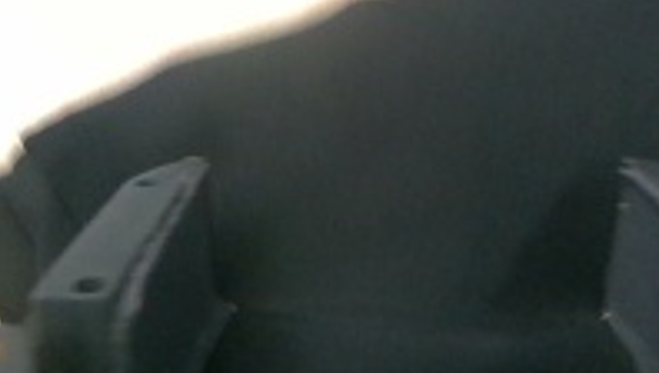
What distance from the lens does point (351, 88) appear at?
18.9 cm

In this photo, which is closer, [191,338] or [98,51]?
[191,338]

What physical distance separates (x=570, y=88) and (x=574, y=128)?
0.038 ft

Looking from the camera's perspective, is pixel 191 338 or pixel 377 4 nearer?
pixel 191 338

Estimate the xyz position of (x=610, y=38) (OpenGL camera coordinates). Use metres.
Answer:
(0.075, 0.039, -0.189)

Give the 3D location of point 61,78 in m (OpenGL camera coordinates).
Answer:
(-0.080, 0.033, -0.217)

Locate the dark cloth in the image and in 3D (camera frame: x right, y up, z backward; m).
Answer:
(637, 81), at (0.079, 0.027, -0.183)

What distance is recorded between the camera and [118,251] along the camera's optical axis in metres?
0.08

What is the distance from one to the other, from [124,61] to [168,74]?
34 millimetres

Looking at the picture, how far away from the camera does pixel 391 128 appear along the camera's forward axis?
183 millimetres

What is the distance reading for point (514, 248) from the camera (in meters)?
0.17

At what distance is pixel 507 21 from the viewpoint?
7.62 inches

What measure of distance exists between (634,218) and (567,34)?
0.328 feet

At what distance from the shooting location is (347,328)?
14.8 centimetres

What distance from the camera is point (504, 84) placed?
0.605 feet

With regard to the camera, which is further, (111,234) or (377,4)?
(377,4)

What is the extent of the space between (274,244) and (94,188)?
46mm

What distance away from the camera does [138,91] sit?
0.626ft
